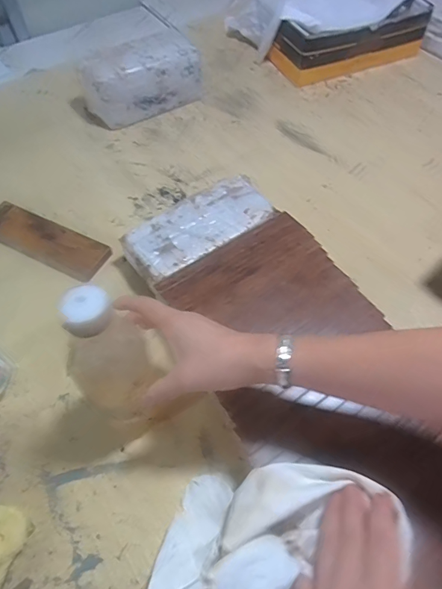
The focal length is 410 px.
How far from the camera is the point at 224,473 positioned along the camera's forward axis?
0.437 meters

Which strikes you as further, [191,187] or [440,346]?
[191,187]

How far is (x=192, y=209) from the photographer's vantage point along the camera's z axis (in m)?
0.571

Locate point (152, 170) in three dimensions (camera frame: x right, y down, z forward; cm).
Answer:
(-12.2, -22.0, 72.0)

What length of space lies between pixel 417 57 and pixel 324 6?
0.777 ft

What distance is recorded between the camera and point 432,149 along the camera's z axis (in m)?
0.743

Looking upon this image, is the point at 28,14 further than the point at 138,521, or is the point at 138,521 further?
the point at 28,14

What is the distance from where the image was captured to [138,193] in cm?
68.6

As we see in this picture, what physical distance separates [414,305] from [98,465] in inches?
17.45

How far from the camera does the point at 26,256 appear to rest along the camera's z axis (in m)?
0.606

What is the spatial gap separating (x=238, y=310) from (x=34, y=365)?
10.54 inches

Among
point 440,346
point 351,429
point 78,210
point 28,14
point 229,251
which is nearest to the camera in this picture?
point 440,346

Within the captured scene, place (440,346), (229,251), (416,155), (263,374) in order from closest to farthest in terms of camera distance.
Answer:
1. (440,346)
2. (263,374)
3. (229,251)
4. (416,155)

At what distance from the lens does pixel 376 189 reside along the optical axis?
0.688m

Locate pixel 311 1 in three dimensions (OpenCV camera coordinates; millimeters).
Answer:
(184, -599, 831)

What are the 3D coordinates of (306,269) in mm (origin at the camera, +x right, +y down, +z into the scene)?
(108, -31, 512)

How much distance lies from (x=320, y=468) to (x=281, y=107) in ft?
2.312

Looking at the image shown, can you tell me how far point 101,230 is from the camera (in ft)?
2.110

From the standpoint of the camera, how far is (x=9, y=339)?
53.0cm

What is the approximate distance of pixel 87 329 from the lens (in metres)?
0.315

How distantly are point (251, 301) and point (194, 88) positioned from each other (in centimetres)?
54.8

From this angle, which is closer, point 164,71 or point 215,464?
point 215,464

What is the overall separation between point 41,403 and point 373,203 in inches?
22.78
